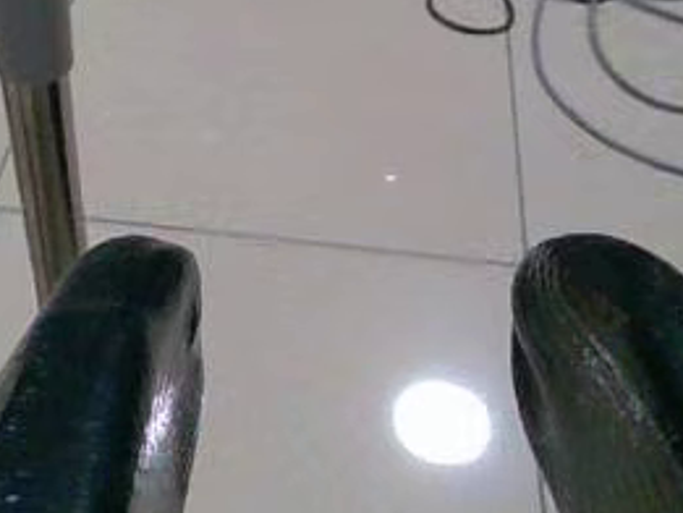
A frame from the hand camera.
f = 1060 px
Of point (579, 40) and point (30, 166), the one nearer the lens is point (30, 166).
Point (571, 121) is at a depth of 1.221 metres.
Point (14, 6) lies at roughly 0.242 metres from the camera.
